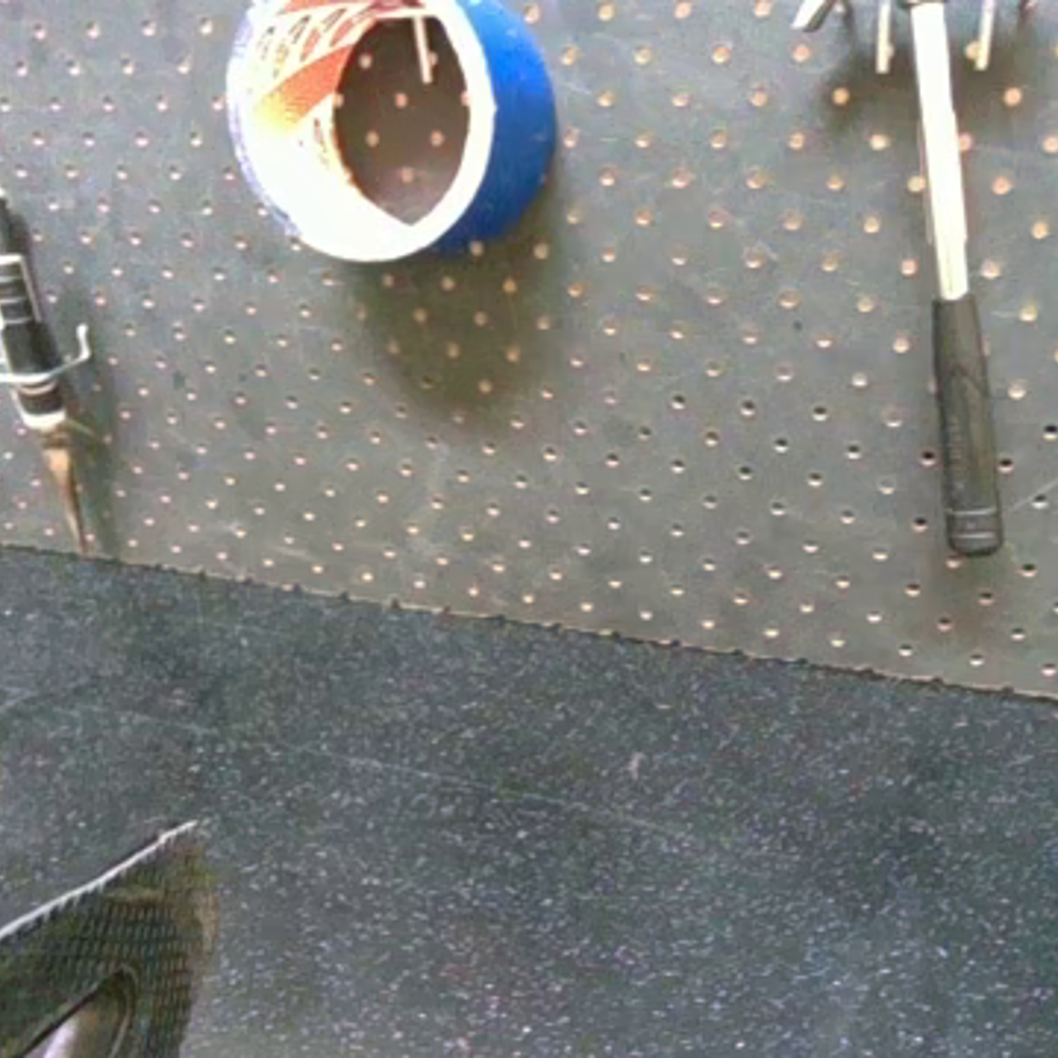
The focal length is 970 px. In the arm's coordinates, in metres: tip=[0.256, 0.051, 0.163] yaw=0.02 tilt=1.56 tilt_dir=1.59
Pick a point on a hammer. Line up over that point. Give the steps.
Hammer: at (953, 248)
Where the gripper would land: below the picture
Offset right in the picture ≈ 0.090 m
Offset up in the picture ≈ 0.235 m
Picture right, in the arm's axes = (cos(yaw), sin(yaw)) = (cos(0.02), sin(0.02)) = (1.000, 0.020)
Picture up, in the arm's axes = (-sin(yaw), cos(yaw)) = (-0.020, 1.000)
Move = offset right × picture right + offset up × picture up = 0.090 × (1.000, 0.020) + 0.235 × (-0.020, 1.000) = (0.085, 0.237) m
New position = tip + move = (0.256, 0.051) + (0.085, 0.237) = (0.341, 0.288) m
Distance to move = √(0.085² + 0.237²) = 0.252 m
Already lined up (within 0.02 m)? 0.252 ≥ 0.02, so no
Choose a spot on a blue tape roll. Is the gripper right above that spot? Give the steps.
Blue tape roll: at (392, 116)
Where the gripper would land: below the picture
Offset right in the picture ≈ -0.096 m
Offset up in the picture ≈ 0.294 m
Picture right, in the arm's axes = (cos(yaw), sin(yaw)) = (cos(0.02), sin(0.02)) = (1.000, 0.020)
Picture up, in the arm's axes = (-sin(yaw), cos(yaw)) = (-0.020, 1.000)
Move = offset right × picture right + offset up × picture up = -0.096 × (1.000, 0.020) + 0.294 × (-0.020, 1.000) = (-0.102, 0.292) m
New position = tip + move = (0.256, 0.051) + (-0.102, 0.292) = (0.154, 0.343) m
Distance to move = √((-0.102)² + 0.292²) = 0.309 m
Lined up (within 0.02 m)? 0.309 ≥ 0.02, so no
